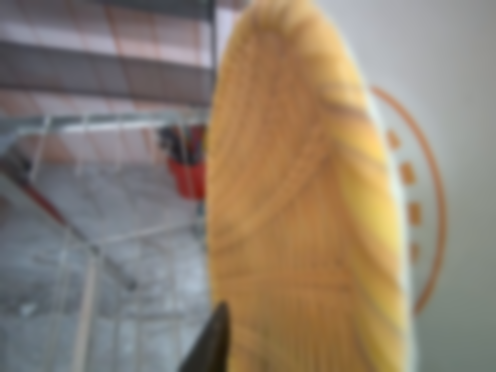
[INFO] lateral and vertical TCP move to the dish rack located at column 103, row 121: 5.1 in to the left and 2.4 in up
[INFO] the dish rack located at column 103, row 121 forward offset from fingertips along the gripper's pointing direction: 4.6 in
